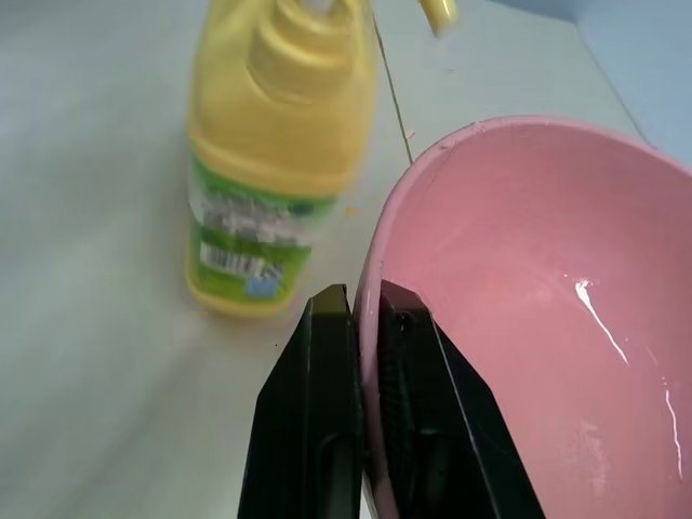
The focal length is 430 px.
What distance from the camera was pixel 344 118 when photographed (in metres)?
0.13

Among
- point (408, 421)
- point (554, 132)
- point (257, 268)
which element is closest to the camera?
point (408, 421)

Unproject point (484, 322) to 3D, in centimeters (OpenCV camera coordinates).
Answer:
(4.8, 2.1, 14.1)

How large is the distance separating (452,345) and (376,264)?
0.02 meters

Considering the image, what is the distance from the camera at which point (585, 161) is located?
0.423 ft

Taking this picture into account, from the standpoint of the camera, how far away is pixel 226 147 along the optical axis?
13.3 cm

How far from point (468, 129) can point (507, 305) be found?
70 mm

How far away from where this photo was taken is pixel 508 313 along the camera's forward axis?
0.14m

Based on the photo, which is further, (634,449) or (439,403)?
(634,449)

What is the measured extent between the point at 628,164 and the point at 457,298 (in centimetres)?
6.6

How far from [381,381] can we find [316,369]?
0.01m

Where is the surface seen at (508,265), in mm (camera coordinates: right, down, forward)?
(59, 2, 148)

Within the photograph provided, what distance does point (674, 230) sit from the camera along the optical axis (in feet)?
0.45

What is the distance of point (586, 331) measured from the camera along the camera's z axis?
0.15 meters

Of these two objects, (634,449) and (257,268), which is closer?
(634,449)

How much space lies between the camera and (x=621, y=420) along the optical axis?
141 mm

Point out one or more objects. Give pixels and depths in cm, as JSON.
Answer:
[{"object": "bowl", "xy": [529, 314], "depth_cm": 14.7}]

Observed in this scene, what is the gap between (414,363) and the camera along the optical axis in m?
0.07
